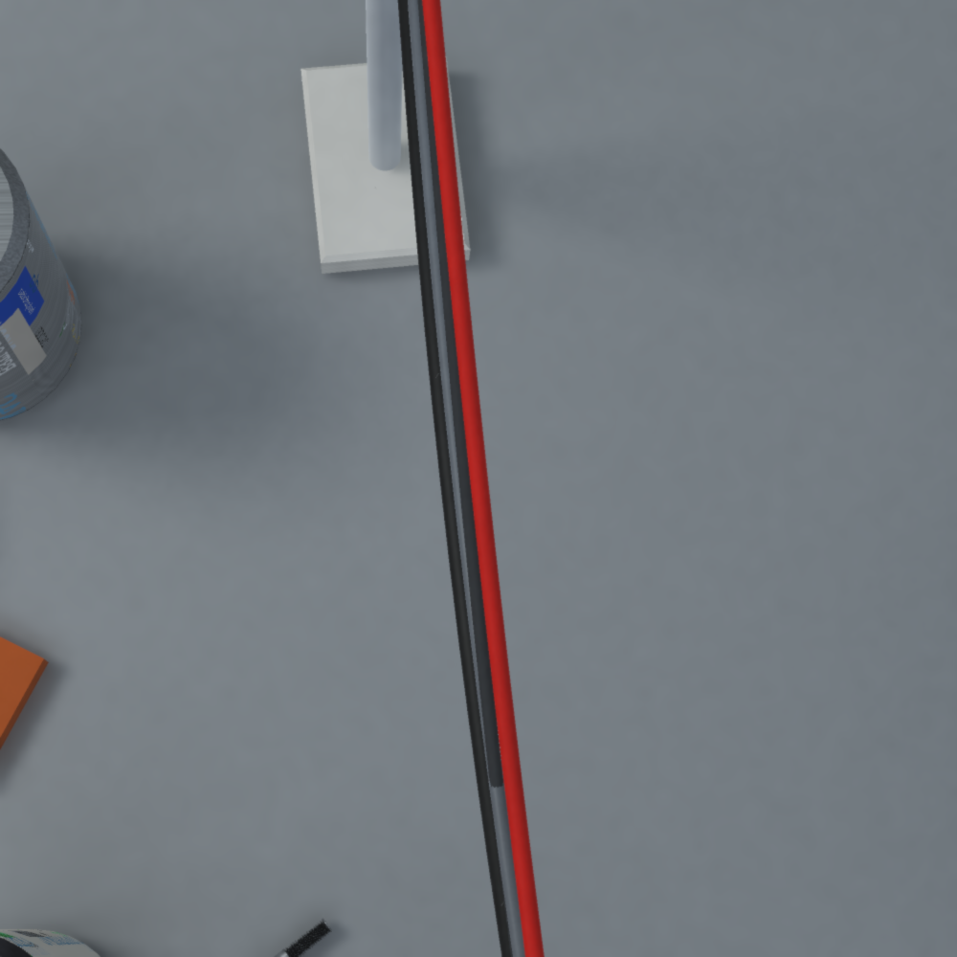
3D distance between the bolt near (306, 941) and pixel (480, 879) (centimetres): 6
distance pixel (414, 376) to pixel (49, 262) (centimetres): 14
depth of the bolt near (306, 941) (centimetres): 62
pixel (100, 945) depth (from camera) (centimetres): 62
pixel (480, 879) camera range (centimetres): 63
